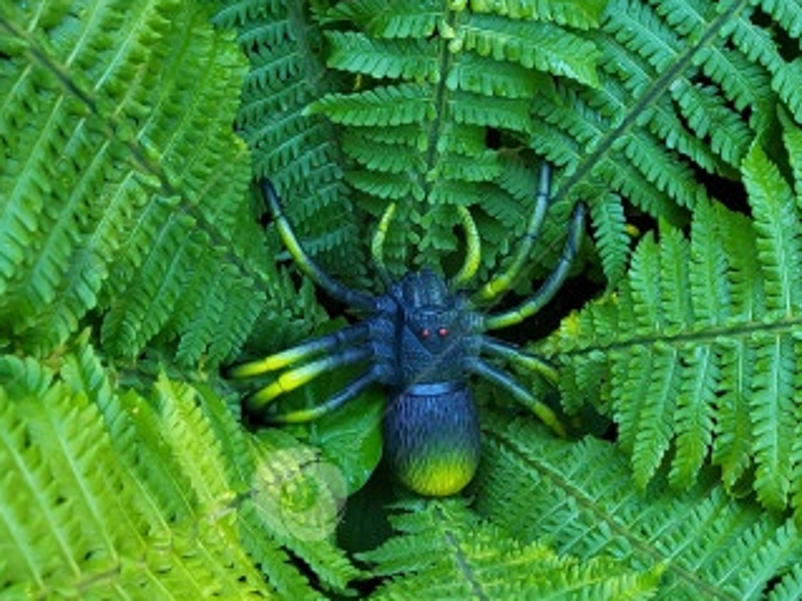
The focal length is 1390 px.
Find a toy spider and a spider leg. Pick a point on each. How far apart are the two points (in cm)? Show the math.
Toy spider: pixel (418, 350), depth ≈ 41.8 cm
Spider leg: pixel (297, 353), depth ≈ 39.7 cm
Gap across the image ≈ 3.4 cm
Depth gap = 41.8 − 39.7 = 2.1 cm
Total distance = √(gap across the image² + depth gap²) = √(3.4² + 2.1²) = 4.0 cm
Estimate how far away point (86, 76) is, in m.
0.32
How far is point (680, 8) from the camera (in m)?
0.40
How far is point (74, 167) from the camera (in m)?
0.33
